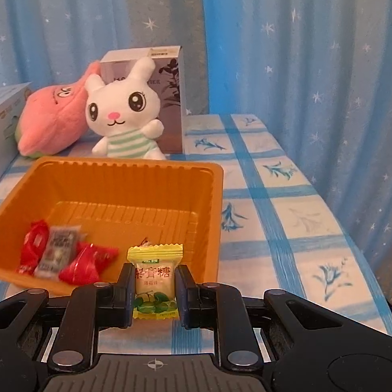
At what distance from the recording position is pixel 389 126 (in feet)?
2.160

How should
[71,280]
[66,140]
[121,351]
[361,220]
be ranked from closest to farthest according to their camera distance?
[121,351] → [71,280] → [66,140] → [361,220]

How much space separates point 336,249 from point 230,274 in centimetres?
14.9

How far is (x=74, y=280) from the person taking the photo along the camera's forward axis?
28.6 cm

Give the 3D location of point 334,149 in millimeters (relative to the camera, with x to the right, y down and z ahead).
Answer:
(356, -115, 699)

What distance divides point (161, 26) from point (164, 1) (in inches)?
2.33

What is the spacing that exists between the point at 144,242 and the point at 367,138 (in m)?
0.617

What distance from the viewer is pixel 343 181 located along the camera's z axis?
71.9 centimetres

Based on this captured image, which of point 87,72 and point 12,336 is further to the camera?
point 87,72

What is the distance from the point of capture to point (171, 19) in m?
0.560

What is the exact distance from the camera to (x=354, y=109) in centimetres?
61.2

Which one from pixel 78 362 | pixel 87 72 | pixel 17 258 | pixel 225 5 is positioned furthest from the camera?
pixel 225 5

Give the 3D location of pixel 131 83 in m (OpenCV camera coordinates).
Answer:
(-0.093, -0.170, 0.420)

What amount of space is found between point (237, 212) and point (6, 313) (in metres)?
0.364

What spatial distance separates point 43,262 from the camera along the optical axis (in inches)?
12.06

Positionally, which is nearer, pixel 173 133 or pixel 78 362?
pixel 78 362

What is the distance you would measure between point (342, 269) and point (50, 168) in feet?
1.379

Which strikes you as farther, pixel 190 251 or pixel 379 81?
pixel 379 81

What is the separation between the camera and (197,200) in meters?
0.396

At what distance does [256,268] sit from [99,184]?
23.9cm

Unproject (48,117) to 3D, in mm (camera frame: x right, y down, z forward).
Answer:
(-263, -145, 482)

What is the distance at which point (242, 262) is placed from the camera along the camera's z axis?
0.348 meters

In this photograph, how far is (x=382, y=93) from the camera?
1.925 feet
